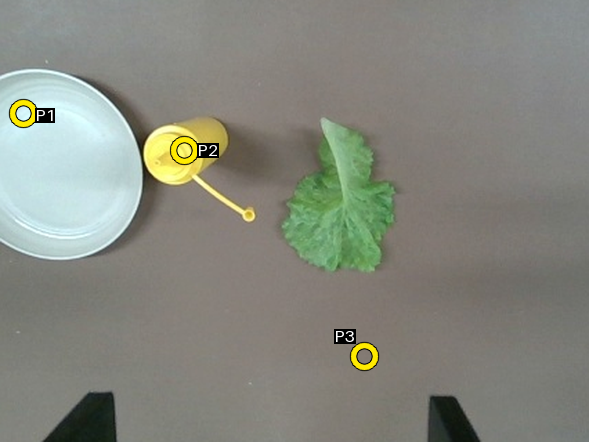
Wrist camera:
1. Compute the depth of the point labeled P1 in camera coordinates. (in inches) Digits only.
22.0
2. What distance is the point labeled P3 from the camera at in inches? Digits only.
24.5
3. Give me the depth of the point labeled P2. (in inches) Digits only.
16.4
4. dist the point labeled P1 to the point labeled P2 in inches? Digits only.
9.8
